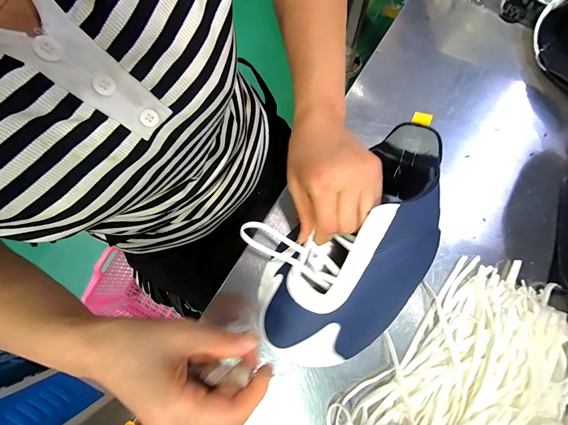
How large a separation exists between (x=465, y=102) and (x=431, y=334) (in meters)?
0.299

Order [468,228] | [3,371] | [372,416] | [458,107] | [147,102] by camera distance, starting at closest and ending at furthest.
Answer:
1. [147,102]
2. [372,416]
3. [468,228]
4. [458,107]
5. [3,371]

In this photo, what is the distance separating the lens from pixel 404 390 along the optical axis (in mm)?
261

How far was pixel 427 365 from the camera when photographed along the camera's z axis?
27.7 centimetres

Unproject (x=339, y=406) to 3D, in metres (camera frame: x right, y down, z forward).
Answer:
(0.058, 0.203, 0.270)

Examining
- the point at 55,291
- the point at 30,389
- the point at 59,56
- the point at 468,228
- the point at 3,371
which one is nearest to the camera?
the point at 59,56

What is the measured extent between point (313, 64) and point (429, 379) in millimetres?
338

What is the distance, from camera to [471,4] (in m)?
0.380

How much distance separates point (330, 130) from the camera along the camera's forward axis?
0.780 ft

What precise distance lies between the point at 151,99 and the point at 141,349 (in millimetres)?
168

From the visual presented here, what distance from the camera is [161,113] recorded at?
0.176 m

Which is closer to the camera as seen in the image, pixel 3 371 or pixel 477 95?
pixel 477 95

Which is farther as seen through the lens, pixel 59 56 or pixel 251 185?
pixel 251 185

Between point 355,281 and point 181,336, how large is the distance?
0.147m

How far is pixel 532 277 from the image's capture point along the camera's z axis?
12.10 inches

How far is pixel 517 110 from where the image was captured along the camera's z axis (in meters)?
0.345

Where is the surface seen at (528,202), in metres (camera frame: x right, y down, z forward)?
(0.299, -0.012, 0.317)

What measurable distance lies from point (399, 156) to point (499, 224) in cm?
17.0

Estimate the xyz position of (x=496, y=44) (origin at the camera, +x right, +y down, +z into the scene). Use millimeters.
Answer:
(305, -242, 371)

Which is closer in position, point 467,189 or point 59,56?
point 59,56

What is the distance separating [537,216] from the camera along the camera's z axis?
31.6 centimetres

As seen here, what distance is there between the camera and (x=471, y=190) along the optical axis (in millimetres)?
320

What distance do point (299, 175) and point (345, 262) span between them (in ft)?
0.288
